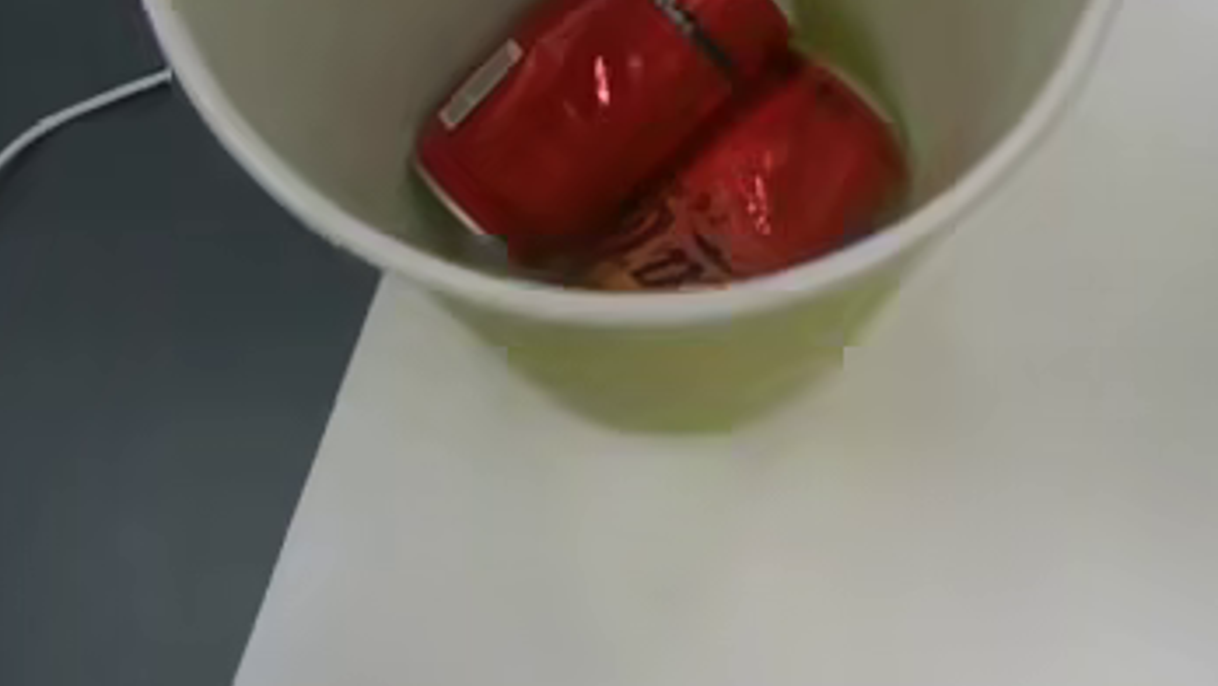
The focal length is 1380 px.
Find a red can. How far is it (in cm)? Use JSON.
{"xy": [656, 26], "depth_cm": 41.1}
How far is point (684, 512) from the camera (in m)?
0.494
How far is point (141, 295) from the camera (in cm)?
130.1
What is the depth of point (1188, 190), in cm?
52.9
